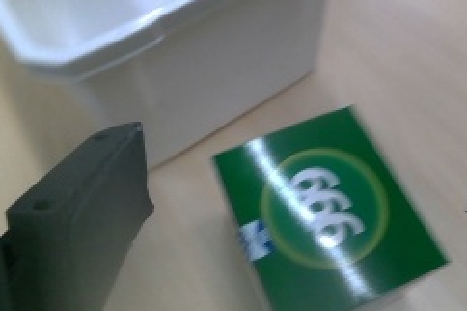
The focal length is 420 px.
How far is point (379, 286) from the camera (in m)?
0.165
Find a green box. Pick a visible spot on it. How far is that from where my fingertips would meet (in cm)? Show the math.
Where the fingertips would meet: pixel (304, 142), depth ~ 11.2 cm
Green box: pixel (336, 238), depth ~ 17.5 cm
Ahead = object depth - fingertip depth = 17.5 - 11.2 = 6.3 cm
Right of the fingertips ~ 1.8 cm
Down from the fingertips ~ 4.4 cm
Total distance = sqrt(ahead**2 + right**2 + down**2) = sqrt(6.3**2 + 1.8**2 + 4.4**2) = 7.9 cm
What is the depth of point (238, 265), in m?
0.242
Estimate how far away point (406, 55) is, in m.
0.323
